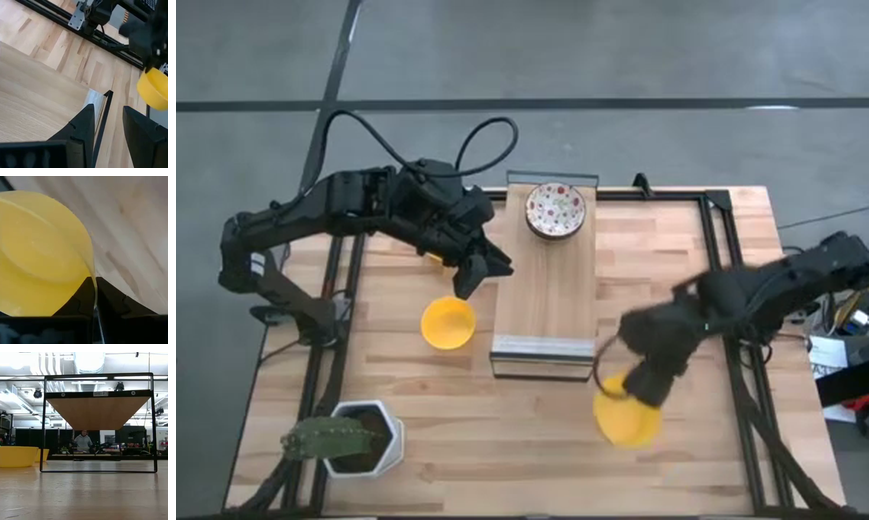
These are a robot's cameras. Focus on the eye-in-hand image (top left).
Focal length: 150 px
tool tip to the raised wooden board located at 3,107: 25.5 cm
